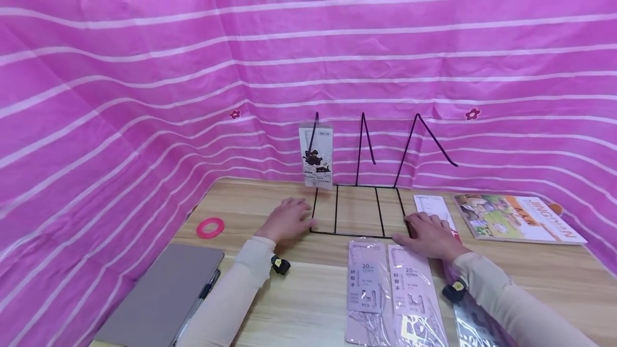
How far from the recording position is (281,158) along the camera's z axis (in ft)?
2.283

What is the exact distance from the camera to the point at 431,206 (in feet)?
2.092

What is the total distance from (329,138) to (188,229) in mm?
452

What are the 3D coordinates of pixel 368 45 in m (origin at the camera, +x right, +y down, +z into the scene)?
(0.117, -0.293, 0.463)

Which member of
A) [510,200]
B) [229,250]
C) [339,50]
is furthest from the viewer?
[510,200]

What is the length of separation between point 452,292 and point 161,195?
0.669 meters

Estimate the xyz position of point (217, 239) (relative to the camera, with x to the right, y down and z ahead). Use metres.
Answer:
(-0.236, 0.184, 0.563)

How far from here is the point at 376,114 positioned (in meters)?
0.555

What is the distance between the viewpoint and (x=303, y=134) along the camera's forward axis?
536mm

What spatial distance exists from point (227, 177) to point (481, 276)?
27.87 inches

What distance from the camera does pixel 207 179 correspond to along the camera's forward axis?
2.338 feet

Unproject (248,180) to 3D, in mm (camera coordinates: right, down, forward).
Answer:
(-214, 28, 759)

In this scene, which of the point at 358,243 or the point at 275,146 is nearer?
the point at 358,243

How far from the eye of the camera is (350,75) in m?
0.508

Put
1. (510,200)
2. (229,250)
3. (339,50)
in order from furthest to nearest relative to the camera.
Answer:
(510,200) → (229,250) → (339,50)

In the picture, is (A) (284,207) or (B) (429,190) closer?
(A) (284,207)

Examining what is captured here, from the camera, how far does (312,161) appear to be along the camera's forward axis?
580 millimetres

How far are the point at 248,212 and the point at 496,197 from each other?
0.742m

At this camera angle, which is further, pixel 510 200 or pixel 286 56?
pixel 510 200

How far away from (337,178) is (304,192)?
116 mm

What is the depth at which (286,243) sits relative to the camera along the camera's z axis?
1.833ft

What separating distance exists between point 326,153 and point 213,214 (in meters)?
0.431

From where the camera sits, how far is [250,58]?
486 mm
